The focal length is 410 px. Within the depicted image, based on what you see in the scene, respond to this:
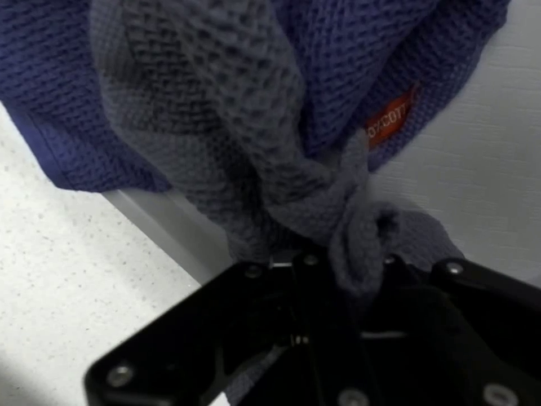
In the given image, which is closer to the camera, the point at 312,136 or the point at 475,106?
the point at 312,136

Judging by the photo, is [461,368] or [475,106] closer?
[461,368]

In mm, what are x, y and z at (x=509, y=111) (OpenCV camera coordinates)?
(107, -41, 190)

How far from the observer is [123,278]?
275 millimetres

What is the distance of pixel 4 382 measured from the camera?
1.164ft

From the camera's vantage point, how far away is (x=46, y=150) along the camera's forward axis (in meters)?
0.188

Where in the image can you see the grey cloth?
(224, 107)

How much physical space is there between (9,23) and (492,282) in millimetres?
185

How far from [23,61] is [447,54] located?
0.170m

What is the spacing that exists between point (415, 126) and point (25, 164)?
21.8 cm

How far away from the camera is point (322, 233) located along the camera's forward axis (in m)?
0.142

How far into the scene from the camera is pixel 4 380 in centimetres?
35.3

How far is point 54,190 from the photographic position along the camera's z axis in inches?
9.60

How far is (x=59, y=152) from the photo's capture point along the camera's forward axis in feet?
0.627

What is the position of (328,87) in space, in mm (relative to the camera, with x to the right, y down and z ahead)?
(21, -42, 150)

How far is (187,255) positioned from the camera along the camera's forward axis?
0.777 feet

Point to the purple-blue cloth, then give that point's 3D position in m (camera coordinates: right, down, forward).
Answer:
(365, 67), at (0.034, -0.048, 0.147)

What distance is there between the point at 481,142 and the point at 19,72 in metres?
0.206

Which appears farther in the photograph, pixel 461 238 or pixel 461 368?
pixel 461 238
